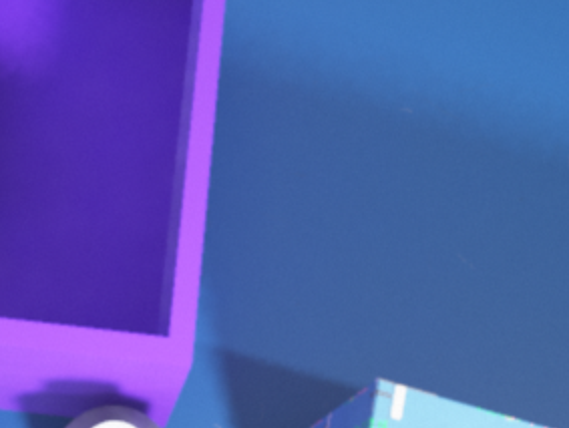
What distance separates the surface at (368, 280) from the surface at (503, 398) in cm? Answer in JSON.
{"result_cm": 9.9}
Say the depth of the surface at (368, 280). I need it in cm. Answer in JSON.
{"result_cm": 58.8}
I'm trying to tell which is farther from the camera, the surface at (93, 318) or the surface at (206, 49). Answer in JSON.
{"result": "surface at (93, 318)"}
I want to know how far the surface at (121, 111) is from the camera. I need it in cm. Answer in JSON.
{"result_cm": 59.4}
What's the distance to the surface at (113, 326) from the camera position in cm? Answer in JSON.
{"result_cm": 54.7}
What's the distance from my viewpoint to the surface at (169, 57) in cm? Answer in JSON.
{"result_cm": 61.3}
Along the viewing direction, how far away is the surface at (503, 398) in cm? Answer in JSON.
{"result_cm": 57.7}
